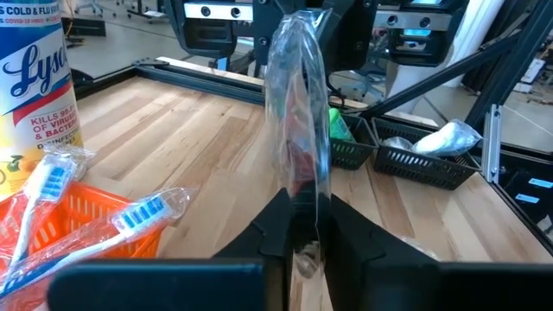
Can you tell how much farther the camera is from the spot at pixel (x=422, y=202) than from the spot at pixel (x=479, y=278) (m)? Just the number.
0.369
Can you tell how much farther the camera is from the spot at pixel (x=477, y=212) than from the spot at pixel (x=324, y=139) (m)? Just the number.
0.327
Can you tell how much farther the camera is from the spot at pixel (x=24, y=268) than from the spot at pixel (x=259, y=246) (m)? Just the number.
0.107
So how far away from us is the spot at pixel (x=363, y=190) in this picture (m)? Just the number.
0.403
What's the 3D distance the spot at pixel (x=477, y=212) to the spot at pixel (x=324, y=139) (m)? Just the number.
0.440
